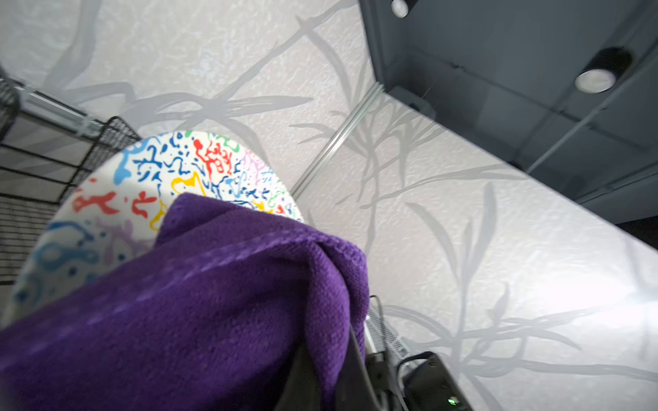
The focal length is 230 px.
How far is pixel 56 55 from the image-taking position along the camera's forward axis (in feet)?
1.005

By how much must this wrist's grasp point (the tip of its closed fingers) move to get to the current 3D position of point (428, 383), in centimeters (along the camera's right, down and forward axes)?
(12.1, 15.0, 18.0)

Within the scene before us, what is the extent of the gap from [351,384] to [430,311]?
0.696 meters

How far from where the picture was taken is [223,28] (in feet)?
1.381

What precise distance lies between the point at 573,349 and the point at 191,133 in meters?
0.848

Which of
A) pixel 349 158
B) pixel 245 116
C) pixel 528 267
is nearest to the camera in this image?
pixel 245 116

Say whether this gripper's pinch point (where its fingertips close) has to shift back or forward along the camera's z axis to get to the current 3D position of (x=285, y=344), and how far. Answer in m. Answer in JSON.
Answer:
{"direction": "back", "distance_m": 0.018}

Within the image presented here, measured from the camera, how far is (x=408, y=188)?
2.440 feet

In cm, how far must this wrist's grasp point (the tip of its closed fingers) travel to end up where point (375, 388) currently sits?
20.2

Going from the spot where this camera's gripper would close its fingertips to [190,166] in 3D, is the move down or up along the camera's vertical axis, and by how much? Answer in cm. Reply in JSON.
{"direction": "up", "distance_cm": 7.3}

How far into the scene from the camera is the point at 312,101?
675 mm

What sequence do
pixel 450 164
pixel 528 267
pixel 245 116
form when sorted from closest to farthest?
pixel 245 116 → pixel 528 267 → pixel 450 164

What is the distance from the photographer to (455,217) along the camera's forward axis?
67.9cm

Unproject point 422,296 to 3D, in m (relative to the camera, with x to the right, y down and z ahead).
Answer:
(0.274, 0.250, 0.666)

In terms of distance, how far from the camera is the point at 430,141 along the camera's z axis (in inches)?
29.54

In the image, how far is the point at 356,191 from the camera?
801mm

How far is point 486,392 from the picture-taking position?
572 mm

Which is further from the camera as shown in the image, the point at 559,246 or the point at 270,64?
the point at 559,246

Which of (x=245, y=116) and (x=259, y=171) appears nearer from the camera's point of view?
(x=259, y=171)

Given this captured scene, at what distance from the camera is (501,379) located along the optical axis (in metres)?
0.568

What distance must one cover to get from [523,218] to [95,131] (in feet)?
3.052

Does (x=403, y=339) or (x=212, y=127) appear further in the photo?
(x=403, y=339)

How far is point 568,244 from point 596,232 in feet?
0.208

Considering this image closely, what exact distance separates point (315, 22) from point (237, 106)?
10.11 inches

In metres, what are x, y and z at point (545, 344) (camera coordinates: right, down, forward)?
(0.525, 0.317, 0.554)

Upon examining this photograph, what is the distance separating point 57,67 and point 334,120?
62.8cm

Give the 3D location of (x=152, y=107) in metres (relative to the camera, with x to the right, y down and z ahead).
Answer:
(-0.316, -0.164, 0.414)
